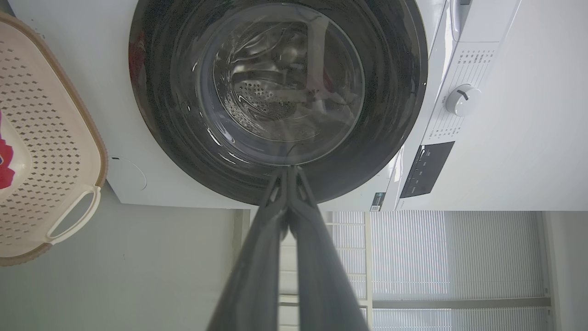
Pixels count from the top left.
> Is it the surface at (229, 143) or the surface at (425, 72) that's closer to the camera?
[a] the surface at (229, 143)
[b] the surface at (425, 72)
[b] the surface at (425, 72)
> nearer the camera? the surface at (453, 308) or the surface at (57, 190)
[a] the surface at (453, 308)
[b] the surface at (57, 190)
[b] the surface at (57, 190)
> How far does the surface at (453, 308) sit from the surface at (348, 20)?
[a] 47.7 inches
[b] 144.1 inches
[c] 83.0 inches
[c] 83.0 inches
